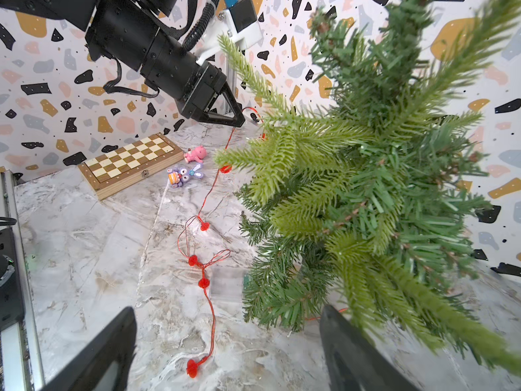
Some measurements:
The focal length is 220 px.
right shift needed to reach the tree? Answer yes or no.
Yes

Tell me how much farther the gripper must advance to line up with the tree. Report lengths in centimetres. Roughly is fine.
7

